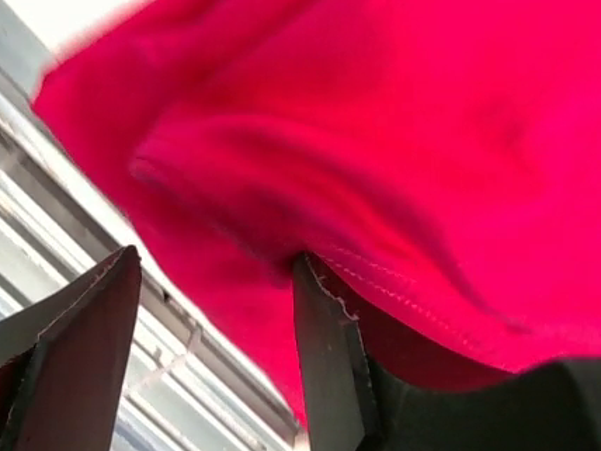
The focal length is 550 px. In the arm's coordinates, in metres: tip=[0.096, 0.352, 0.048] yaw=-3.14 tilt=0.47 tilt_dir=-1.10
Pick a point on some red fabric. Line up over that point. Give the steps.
Red fabric: pixel (420, 87)
Where the gripper would land: (223, 244)
Offset right in the image ≈ 0.047 m
Offset up in the image ≈ 0.049 m
Image right, in the arm's axes = (cos(yaw), sin(yaw)) = (cos(-3.14), sin(-3.14)) = (-1.000, -0.002)
Image up, in the arm's axes = (-sin(yaw), cos(yaw)) = (0.002, -1.000)
Move = offset right × image right + offset up × image up = 0.047 × (-1.000, -0.002) + 0.049 × (0.002, -1.000) = (-0.047, -0.049) m
New position = tip + move = (0.096, 0.352) + (-0.047, -0.049) = (0.049, 0.303) m
Length of the move = √((-0.047)² + (-0.049)²) = 0.068 m
Lined up already (within 0.02 m)? 0.068 ≥ 0.02, so no
